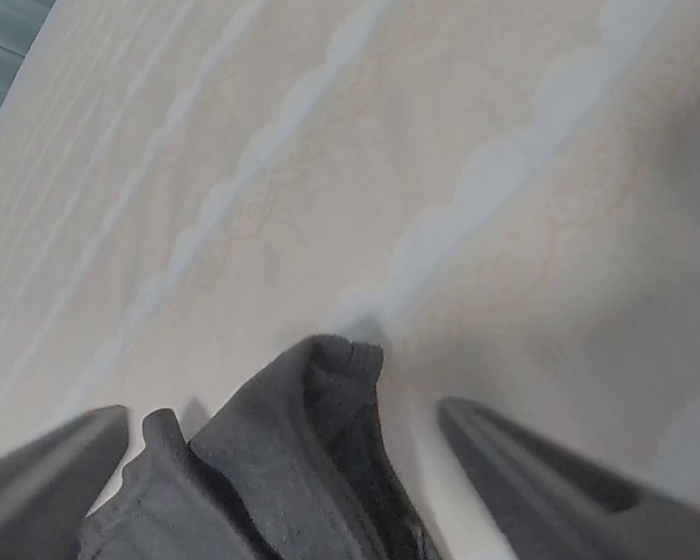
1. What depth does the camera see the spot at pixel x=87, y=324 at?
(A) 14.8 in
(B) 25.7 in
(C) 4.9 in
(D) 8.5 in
(D)
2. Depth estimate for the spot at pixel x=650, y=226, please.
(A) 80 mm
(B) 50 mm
(A)
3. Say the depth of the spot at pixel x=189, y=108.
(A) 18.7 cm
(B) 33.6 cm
(A)
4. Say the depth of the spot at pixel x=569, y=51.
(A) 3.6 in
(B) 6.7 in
(A)
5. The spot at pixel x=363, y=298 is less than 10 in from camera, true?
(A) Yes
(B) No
(A)
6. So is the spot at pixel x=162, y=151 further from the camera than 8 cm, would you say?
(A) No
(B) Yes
(B)
